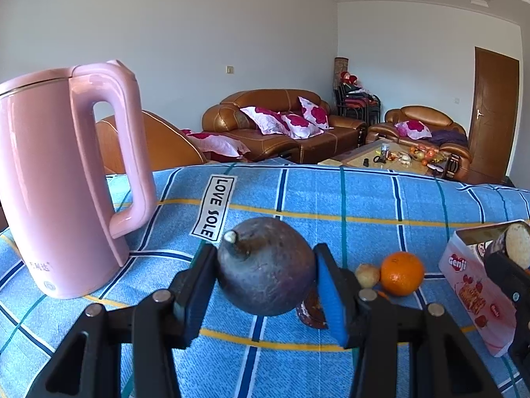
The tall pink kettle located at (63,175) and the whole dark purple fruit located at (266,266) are nineteen centimetres apart.
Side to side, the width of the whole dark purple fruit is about four centimetres.
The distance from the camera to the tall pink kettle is fifteen centimetres.
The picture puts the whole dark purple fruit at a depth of nine centimetres.
